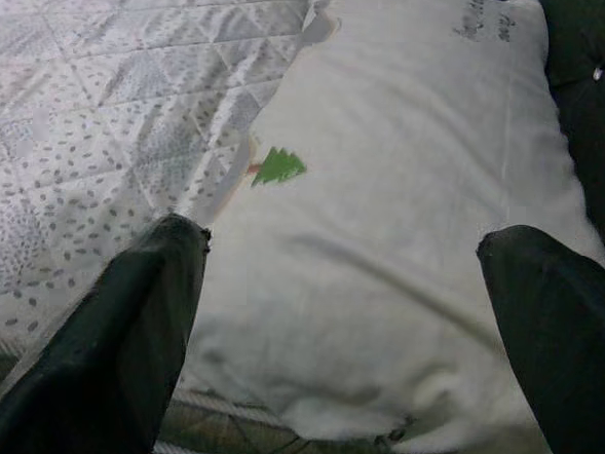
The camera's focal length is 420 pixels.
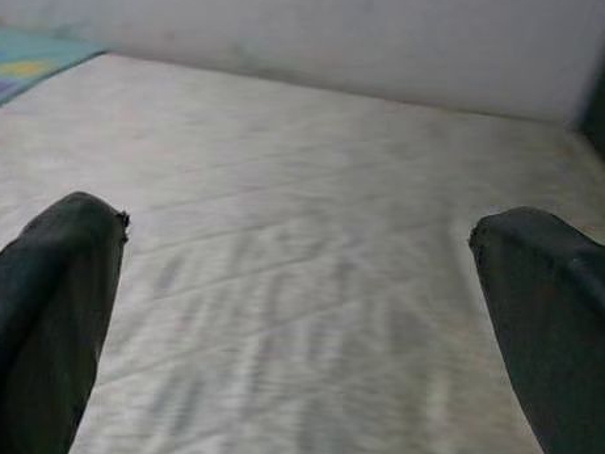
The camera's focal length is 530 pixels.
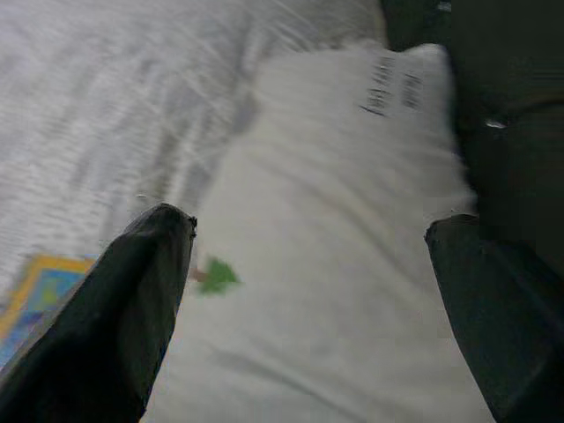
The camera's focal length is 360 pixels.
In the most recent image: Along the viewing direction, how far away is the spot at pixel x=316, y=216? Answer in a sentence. That's 32.0 cm.
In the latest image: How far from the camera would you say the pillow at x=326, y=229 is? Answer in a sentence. That's 31.2 cm.
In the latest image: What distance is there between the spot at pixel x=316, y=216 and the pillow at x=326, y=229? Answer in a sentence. It comes to 1.6 cm.
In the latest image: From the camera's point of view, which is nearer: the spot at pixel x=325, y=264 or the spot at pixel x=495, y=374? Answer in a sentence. The spot at pixel x=495, y=374 is closest.
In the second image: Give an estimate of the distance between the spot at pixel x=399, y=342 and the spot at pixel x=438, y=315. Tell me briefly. ~7.9 cm
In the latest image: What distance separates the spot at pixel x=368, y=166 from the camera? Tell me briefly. 35.2 cm.
